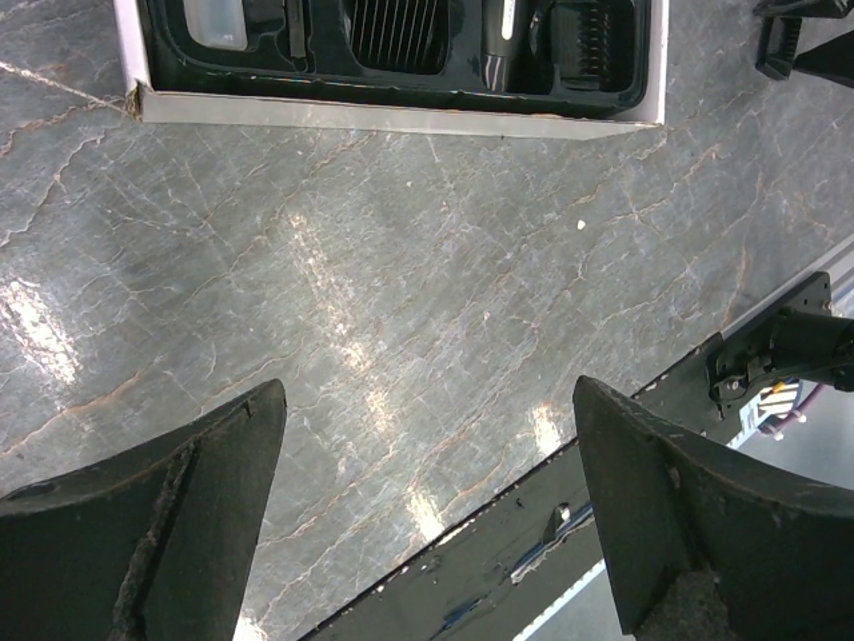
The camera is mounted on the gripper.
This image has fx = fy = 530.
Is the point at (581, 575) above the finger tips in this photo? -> no
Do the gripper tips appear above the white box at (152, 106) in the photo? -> no
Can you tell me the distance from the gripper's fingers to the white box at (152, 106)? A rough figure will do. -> approximately 158 mm
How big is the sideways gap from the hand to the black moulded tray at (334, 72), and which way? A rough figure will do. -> left by 38 mm
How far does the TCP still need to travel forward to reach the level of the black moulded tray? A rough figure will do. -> approximately 130 mm
